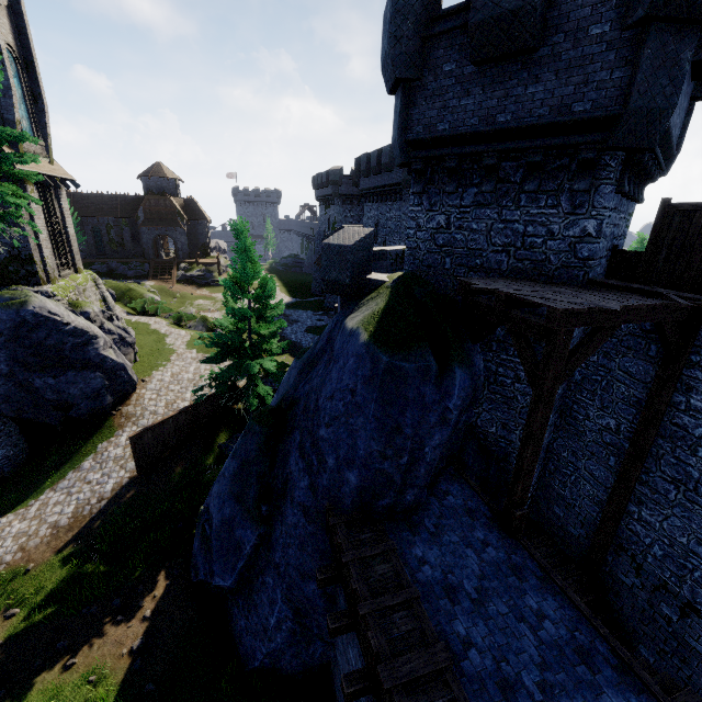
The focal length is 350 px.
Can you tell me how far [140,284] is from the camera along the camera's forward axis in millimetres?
45125

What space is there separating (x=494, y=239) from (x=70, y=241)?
82.6 feet

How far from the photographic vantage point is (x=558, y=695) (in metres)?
5.10

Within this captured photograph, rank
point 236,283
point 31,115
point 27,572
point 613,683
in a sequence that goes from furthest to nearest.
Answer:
point 31,115 → point 236,283 → point 27,572 → point 613,683

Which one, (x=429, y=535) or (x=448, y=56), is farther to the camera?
(x=448, y=56)

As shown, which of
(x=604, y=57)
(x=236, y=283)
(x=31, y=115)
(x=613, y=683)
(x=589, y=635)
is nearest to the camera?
(x=613, y=683)

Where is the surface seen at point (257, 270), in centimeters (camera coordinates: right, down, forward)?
(-452, -388, 1691)

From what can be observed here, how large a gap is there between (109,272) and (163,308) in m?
22.9

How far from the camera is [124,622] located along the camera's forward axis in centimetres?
1112

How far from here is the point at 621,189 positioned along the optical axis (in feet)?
24.0

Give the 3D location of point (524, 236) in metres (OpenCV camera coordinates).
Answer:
(4.20, -2.77, 8.48)

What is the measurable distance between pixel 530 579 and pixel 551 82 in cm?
980

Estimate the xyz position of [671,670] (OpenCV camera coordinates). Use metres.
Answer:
(7.26, 7.23, 7.94)

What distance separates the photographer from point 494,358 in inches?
383

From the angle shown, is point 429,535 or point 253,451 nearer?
point 429,535

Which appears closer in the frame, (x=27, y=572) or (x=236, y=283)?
(x=27, y=572)

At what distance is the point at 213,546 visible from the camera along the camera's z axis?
37.1 ft

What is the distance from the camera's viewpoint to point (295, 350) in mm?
32625

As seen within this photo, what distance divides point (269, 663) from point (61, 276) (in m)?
22.5

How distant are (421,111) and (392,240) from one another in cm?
2093

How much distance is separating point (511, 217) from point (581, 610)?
26.8ft

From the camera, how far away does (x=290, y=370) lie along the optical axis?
531 inches

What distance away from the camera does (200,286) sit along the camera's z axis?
5178 centimetres
